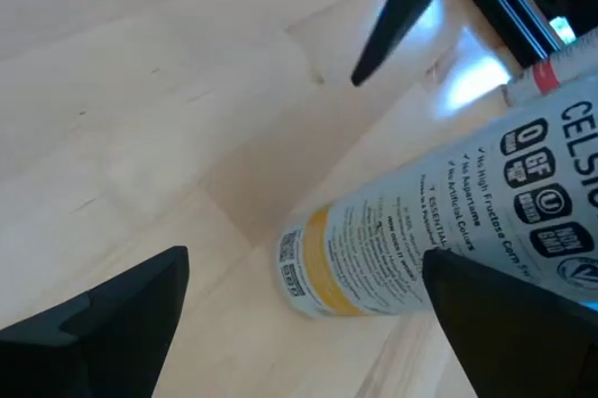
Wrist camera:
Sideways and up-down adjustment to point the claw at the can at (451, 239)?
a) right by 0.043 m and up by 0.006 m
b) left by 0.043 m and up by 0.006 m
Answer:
a)
